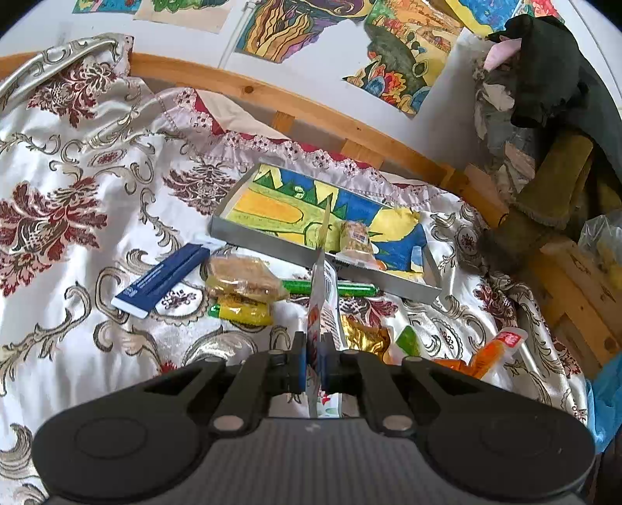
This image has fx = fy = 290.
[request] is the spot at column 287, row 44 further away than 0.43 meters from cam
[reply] yes
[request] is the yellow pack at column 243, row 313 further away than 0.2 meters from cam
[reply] yes
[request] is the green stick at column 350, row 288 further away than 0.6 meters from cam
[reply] no
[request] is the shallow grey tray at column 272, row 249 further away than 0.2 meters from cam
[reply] yes
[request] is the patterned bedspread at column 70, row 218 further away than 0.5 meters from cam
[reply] no
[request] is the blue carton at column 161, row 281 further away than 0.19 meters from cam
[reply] yes
